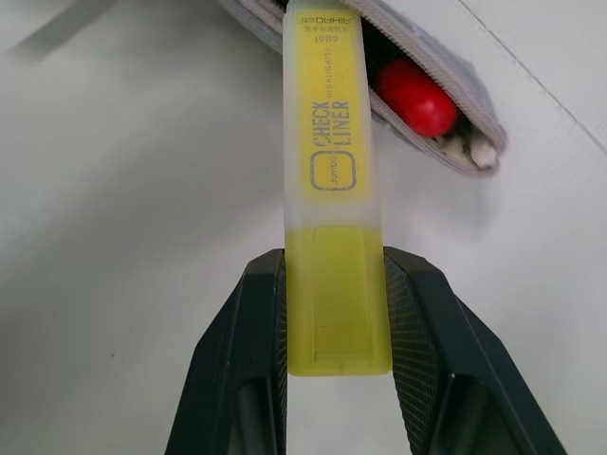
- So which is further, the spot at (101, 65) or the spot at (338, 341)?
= spot at (101, 65)
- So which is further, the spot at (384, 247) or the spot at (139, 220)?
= spot at (139, 220)
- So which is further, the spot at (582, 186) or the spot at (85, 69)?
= spot at (582, 186)
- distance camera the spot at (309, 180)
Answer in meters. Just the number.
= 0.096
